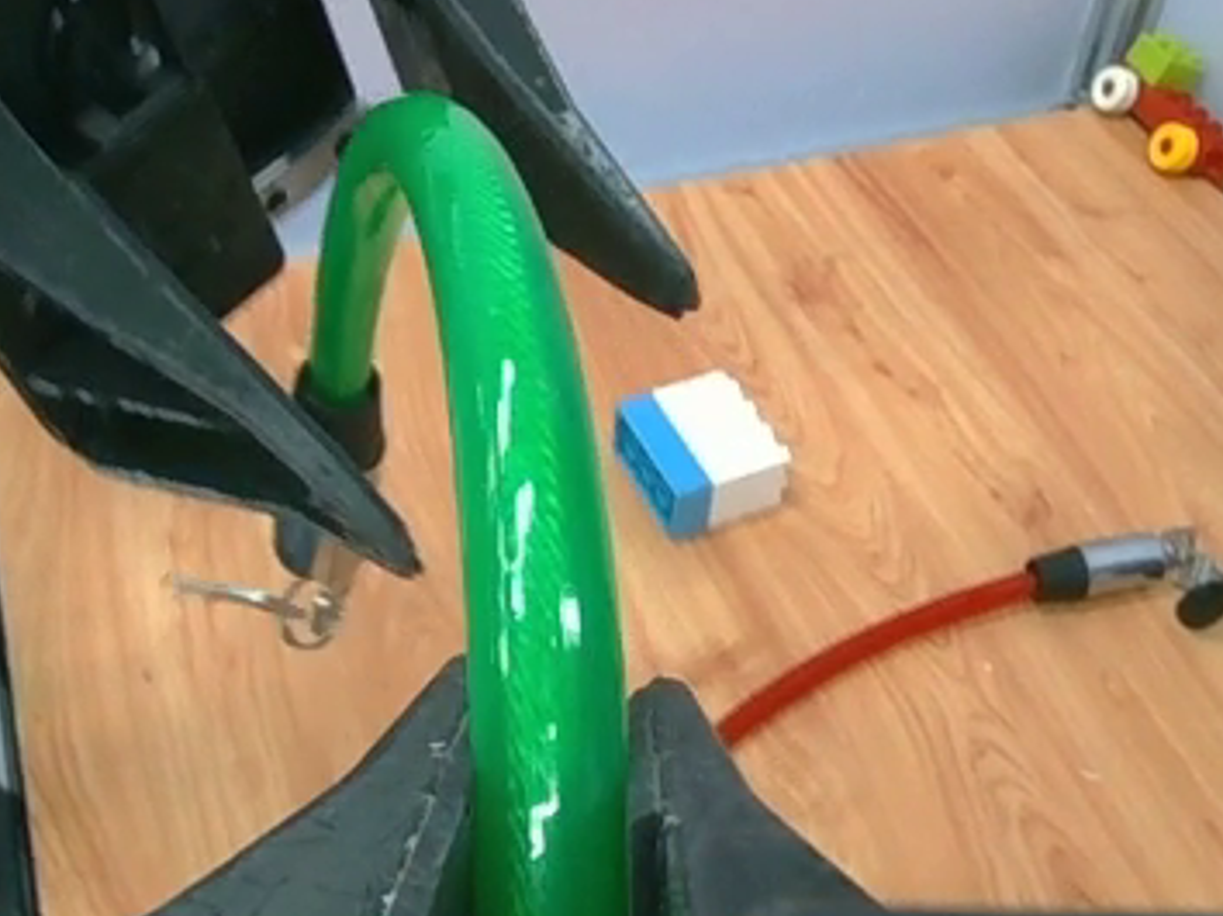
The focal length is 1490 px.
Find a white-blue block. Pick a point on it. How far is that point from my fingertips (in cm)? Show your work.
Where the fingertips would meet: pixel (568, 696), depth: about 14.9 cm
White-blue block: pixel (699, 447), depth: about 67.6 cm
Forward = object depth - fingertip depth = 67.6 - 14.9 = 52.7 cm
Right of the fingertips: about 3.9 cm
Down from the fingertips: about -4.9 cm
Straight-line distance = sqrt(forward^2 + right^2 + down^2) = sqrt(52.7^2 + 3.9^2 + (-4.9)^2) = 53.1 cm
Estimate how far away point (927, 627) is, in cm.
65.1
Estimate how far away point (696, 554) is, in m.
0.676
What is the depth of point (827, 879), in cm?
9.1
